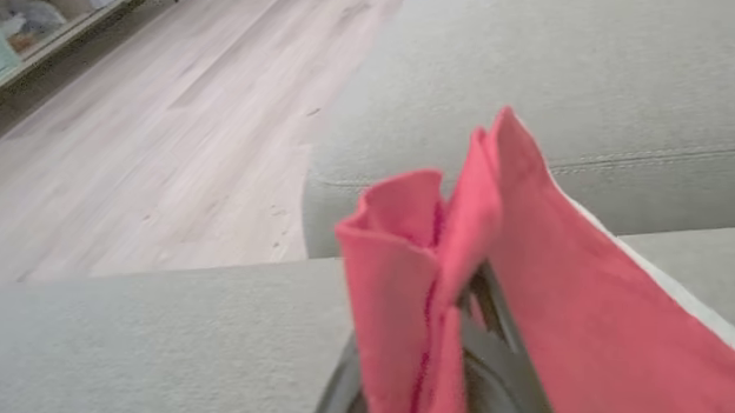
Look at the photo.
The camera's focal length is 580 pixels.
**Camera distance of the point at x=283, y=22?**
Its depth is about 2.081 metres.

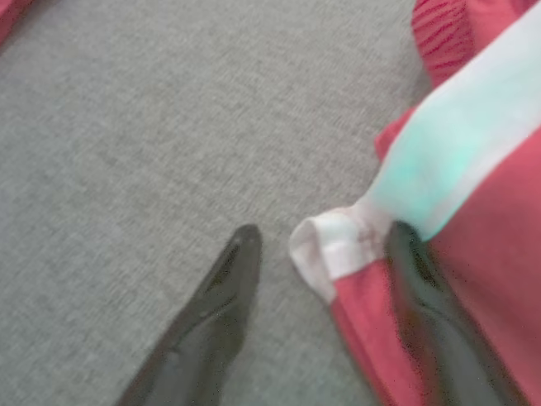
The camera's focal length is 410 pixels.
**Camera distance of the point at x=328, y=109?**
Its depth is about 0.131 metres.

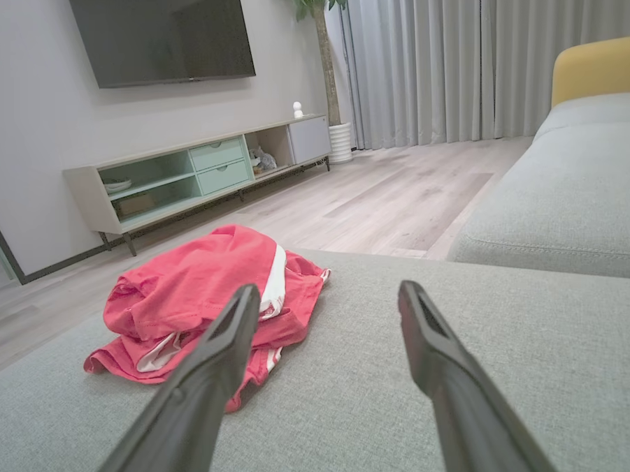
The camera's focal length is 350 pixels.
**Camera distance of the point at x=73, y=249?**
Its depth is about 1.941 metres.

